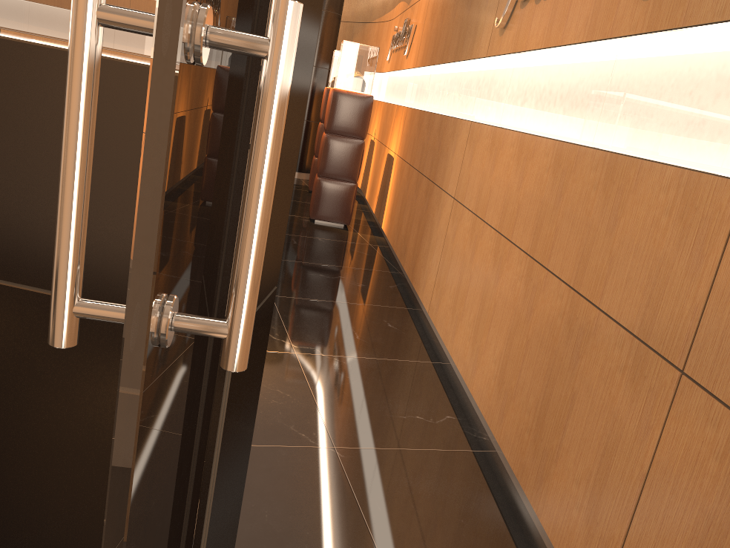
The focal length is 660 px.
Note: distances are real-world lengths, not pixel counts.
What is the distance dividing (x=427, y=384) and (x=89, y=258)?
2.57 metres

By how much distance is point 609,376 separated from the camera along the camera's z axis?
2117mm

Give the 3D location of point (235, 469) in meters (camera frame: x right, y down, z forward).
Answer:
(-0.35, 0.53, 1.76)

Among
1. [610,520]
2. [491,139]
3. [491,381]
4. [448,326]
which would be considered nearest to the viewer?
[610,520]

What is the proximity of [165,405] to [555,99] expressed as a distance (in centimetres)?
267

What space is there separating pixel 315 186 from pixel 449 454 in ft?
15.9

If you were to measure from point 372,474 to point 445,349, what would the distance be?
1.65m

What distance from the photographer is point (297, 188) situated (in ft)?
31.9

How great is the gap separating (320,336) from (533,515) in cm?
185

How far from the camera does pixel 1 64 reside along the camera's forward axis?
133 cm

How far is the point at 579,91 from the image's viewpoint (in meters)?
2.70

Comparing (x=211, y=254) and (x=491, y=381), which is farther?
(x=491, y=381)

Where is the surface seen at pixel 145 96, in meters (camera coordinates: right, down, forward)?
(-0.44, -0.36, 1.32)

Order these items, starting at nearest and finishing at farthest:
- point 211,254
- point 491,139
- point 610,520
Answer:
point 211,254 < point 610,520 < point 491,139

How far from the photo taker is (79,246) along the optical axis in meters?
0.55

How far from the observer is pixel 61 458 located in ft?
5.08

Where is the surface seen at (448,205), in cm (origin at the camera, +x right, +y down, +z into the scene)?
(58, -47, 455)

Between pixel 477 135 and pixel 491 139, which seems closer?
pixel 491 139

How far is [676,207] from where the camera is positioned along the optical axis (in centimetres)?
190

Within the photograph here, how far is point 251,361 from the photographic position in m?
1.67

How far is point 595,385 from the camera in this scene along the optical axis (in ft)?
7.20

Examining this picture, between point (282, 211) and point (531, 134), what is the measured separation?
6.21 ft

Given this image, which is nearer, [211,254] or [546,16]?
[211,254]
